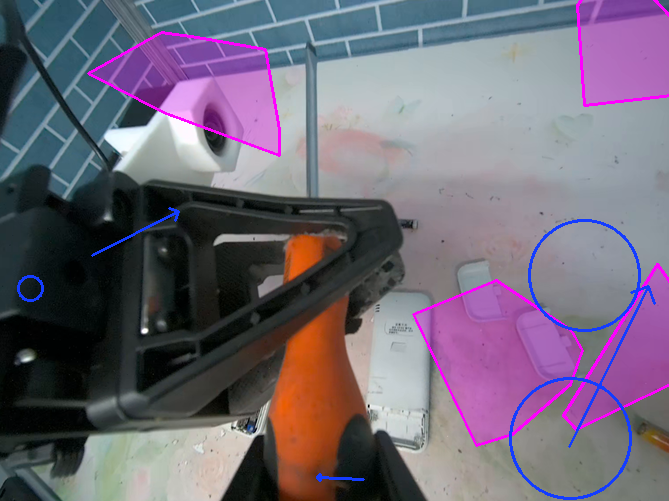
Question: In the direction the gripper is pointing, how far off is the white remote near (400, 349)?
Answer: Roughly 16.1 cm ahead of the tips.

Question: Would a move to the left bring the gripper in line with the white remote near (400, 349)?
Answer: No.

